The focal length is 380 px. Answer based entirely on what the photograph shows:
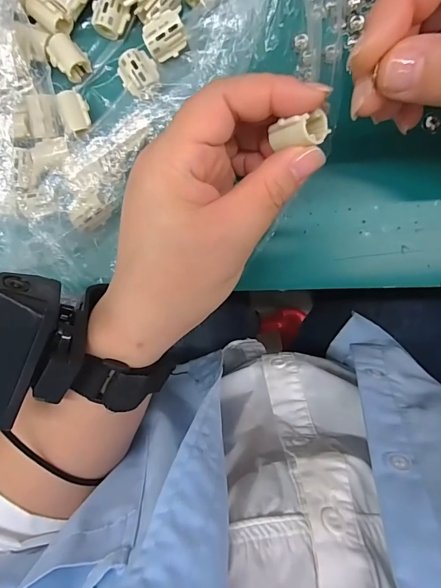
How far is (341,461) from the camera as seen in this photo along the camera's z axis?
0.651 feet

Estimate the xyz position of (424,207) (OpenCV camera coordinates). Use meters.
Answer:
(0.109, -0.047, 0.212)

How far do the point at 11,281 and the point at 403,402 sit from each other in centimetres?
23.5

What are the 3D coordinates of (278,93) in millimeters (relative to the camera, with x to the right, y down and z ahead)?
(22, -77, 146)

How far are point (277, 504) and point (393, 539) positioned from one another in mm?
48

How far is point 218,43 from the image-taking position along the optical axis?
191mm

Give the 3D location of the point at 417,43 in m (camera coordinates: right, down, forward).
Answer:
(0.065, -0.084, 0.131)

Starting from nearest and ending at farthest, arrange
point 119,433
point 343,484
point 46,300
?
point 46,300 < point 343,484 < point 119,433

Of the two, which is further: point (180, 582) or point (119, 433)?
point (119, 433)

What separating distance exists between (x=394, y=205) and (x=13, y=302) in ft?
0.64

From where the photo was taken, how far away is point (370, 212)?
8.37 inches

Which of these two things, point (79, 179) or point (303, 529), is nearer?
point (303, 529)

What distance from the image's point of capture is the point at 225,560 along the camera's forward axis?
15.5 centimetres

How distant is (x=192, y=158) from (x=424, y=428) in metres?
0.19

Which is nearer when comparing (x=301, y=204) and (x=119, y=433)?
(x=301, y=204)

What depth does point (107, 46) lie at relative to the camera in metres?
0.21

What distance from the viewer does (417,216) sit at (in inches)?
8.35

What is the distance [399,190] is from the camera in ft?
0.70

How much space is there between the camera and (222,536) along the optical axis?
162mm

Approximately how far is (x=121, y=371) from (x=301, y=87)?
5.68 inches

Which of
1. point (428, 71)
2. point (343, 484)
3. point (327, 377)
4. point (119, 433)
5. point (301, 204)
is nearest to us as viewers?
point (428, 71)

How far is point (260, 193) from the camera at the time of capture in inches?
6.25

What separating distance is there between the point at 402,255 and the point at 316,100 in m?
0.10
